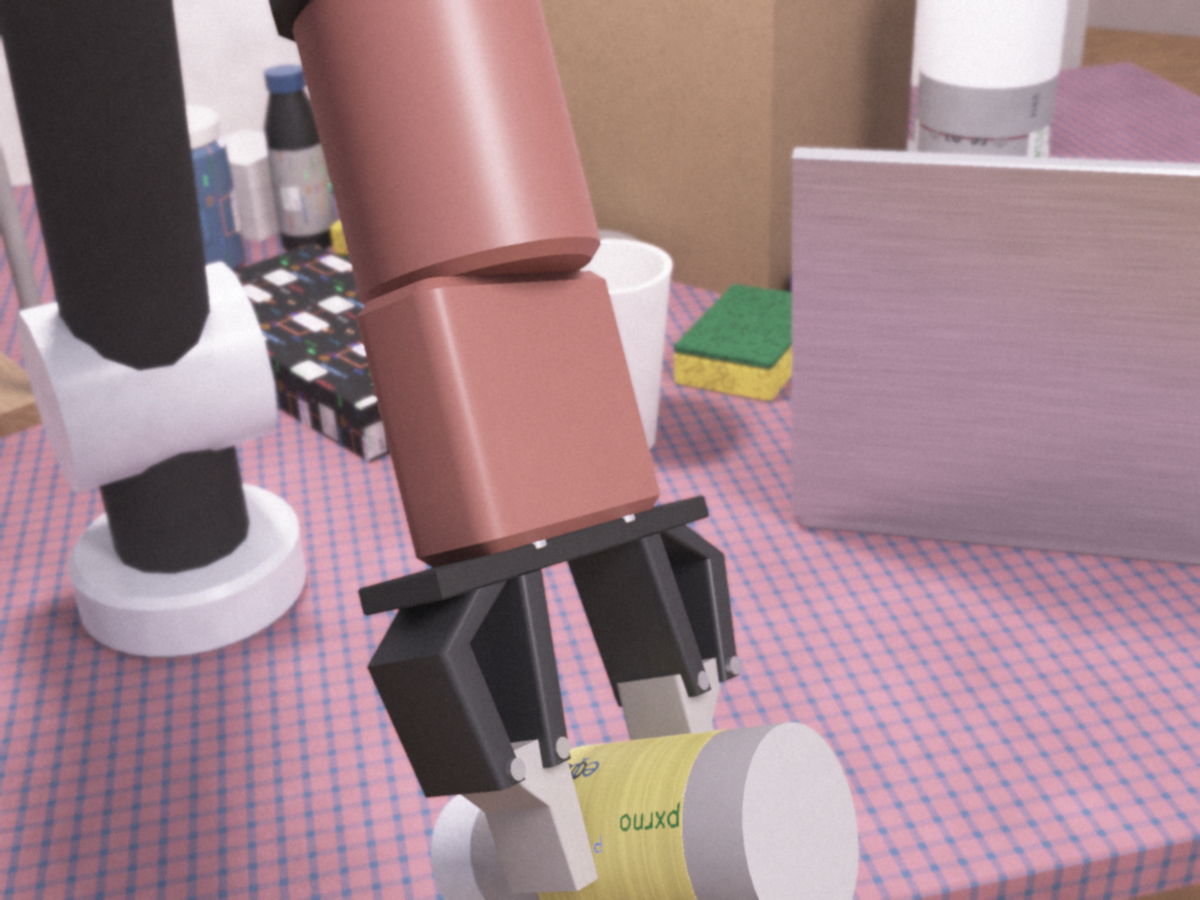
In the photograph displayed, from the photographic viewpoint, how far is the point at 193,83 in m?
1.44

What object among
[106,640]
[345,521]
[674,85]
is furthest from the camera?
[674,85]

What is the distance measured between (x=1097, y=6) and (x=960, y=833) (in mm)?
4070

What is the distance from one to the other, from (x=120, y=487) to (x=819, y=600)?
1.111 feet

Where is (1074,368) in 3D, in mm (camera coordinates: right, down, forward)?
(218, -37, 674)

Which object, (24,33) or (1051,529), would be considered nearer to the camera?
(24,33)

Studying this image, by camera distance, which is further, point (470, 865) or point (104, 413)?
point (104, 413)

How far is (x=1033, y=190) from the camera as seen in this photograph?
2.035 ft

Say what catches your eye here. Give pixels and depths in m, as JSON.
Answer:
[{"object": "bottle", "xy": [296, 161], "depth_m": 1.098}]

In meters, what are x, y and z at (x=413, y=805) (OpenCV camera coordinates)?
(-0.078, 0.148, 0.611)

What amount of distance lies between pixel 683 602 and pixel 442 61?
0.14 metres

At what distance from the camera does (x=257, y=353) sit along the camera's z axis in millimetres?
666

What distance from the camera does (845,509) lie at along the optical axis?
76.3 centimetres

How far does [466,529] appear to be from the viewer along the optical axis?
1.010 feet

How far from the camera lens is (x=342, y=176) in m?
0.33

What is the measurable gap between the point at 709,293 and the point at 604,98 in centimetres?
15.5

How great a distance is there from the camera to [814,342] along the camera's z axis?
0.70 m

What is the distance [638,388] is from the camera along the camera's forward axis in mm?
822
